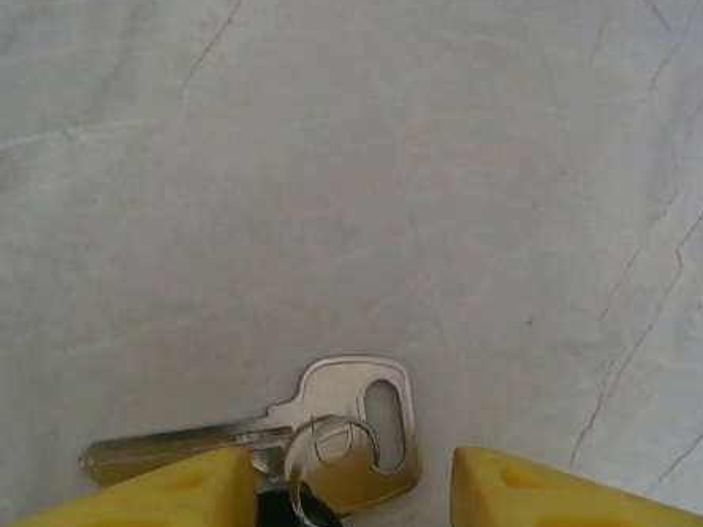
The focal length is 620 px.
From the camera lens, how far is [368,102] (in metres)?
0.116

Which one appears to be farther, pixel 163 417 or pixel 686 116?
pixel 686 116

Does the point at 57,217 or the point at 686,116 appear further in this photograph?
the point at 686,116

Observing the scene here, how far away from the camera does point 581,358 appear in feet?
0.395

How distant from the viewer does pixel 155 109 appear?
0.104 meters

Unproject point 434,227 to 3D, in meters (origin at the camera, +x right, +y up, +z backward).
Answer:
(0.015, 0.007, -0.116)

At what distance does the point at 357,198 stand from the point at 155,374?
45mm

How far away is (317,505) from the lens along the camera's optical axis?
0.098 meters

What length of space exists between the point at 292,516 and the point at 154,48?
80 millimetres

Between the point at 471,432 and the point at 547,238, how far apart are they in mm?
41

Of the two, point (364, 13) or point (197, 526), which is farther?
point (364, 13)

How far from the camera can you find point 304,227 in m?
0.108

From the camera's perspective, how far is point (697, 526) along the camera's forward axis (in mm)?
68

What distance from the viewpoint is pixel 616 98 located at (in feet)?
0.438

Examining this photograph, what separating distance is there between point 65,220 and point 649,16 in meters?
0.131

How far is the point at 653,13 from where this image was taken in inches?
5.54

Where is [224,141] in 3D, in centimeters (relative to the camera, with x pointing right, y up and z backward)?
(-2.2, 2.1, -10.6)
